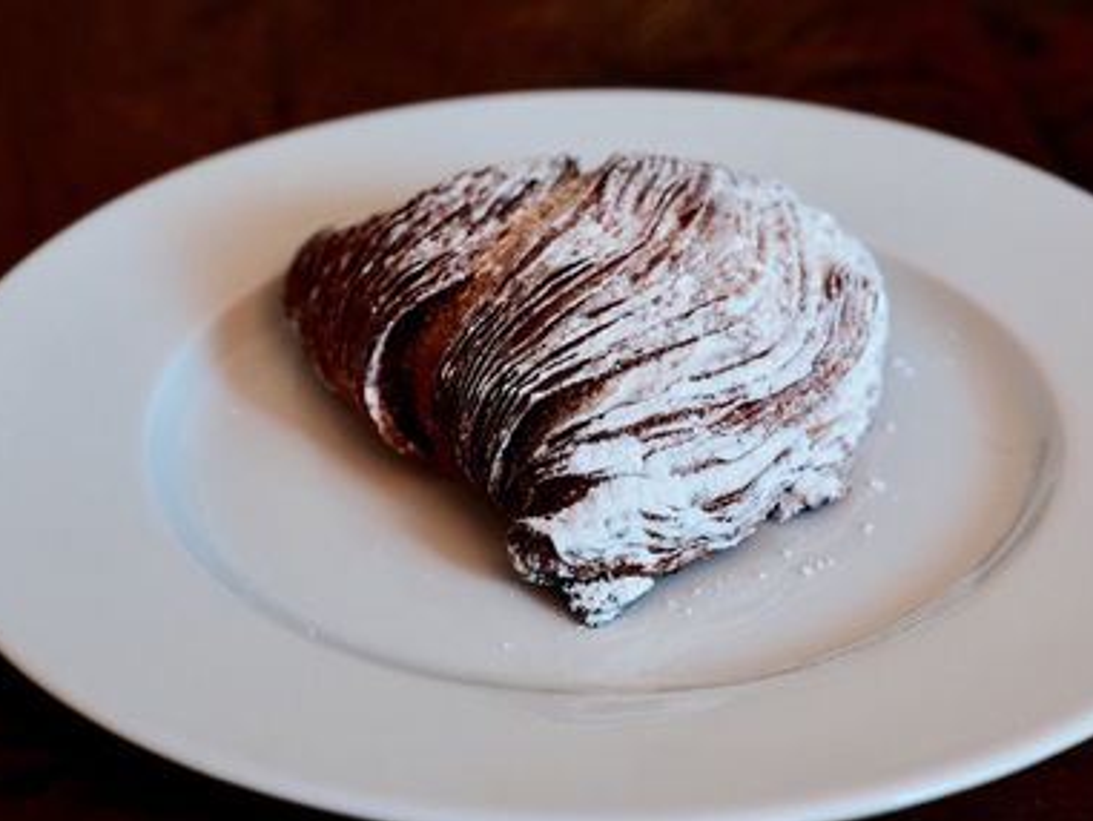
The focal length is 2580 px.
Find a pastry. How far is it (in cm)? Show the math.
Position in the image: (606, 357)
Edges: (285, 299), (876, 397)
Apparent size = sqrt((876 - 285)^2 + (397 - 299)^2) = 599 px
Real size: about 9.9 cm
Distance from the camera = focal length * real size / apparent size = 2580 * 9.9 / 599 = 42.6 cm
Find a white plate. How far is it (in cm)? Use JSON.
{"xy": [724, 678], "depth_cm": 39.3}
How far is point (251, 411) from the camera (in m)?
0.461
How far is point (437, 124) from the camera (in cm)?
52.8
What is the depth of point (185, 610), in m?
0.390
